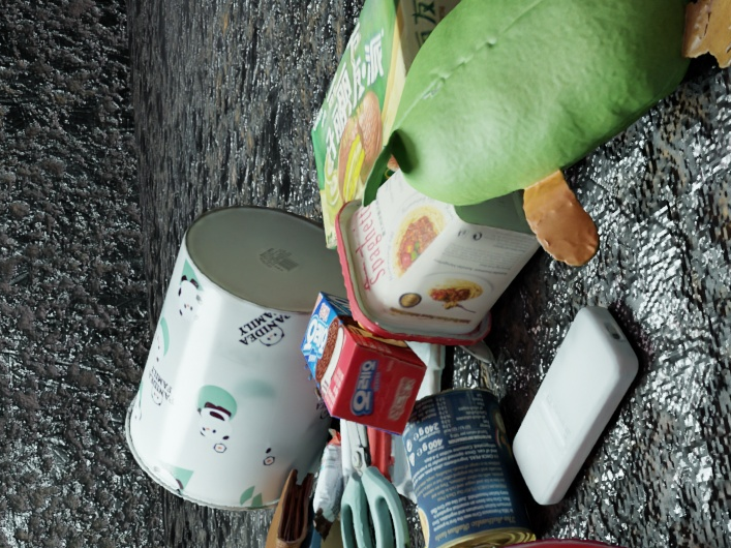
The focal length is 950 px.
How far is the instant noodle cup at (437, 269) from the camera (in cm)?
65.7
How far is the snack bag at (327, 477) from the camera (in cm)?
90.1
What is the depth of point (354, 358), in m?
0.71
